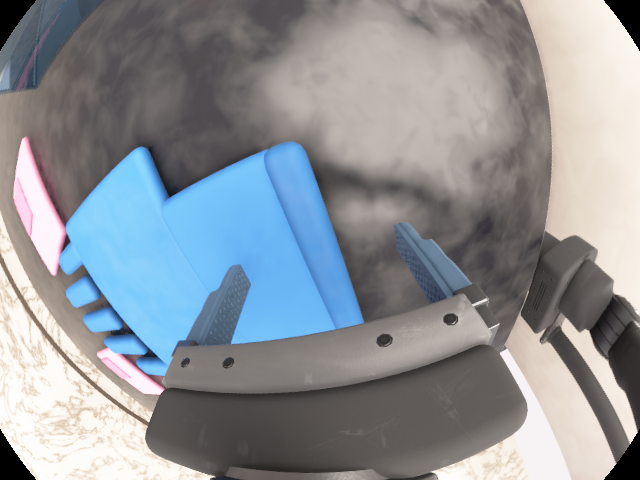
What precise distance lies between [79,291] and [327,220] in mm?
421

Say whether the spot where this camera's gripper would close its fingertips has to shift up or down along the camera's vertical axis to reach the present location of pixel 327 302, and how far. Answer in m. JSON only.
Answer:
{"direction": "down", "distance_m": 0.048}

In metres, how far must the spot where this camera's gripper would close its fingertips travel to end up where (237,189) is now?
0.079

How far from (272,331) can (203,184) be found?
16.8cm

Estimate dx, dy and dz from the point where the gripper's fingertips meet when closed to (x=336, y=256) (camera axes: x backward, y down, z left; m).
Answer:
(-0.034, 0.002, -0.016)

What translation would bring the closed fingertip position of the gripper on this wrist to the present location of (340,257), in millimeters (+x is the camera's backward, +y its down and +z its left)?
(-38, 3, -19)

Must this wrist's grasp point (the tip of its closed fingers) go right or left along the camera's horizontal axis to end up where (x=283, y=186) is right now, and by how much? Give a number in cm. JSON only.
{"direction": "left", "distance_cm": 2.4}

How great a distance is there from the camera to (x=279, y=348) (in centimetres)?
6.4

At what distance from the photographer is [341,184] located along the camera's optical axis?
0.182m

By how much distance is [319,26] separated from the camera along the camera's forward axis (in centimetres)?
12.0

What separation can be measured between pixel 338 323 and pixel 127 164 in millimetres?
261

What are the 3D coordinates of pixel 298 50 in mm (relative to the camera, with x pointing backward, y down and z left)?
(-130, -148, 17)

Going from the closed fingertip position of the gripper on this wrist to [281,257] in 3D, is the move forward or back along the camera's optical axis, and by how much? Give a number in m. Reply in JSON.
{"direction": "forward", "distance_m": 0.033}

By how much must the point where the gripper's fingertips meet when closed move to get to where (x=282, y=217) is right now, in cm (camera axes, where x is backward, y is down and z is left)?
(-1.7, -2.9, 2.7)

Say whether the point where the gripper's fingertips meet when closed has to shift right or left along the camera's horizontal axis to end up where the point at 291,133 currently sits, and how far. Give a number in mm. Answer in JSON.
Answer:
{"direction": "left", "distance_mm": 21}

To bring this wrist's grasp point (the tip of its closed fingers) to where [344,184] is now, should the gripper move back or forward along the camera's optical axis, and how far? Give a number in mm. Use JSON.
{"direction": "forward", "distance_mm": 28}

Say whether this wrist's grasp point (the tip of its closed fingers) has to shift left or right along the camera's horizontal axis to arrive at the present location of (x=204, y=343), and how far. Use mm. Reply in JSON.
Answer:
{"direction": "left", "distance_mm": 55}

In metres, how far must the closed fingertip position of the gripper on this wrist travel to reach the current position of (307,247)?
0.027

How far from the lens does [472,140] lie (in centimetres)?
16.2

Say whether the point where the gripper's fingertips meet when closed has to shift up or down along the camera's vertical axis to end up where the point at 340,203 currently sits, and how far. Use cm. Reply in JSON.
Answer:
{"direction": "up", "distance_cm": 4.3}
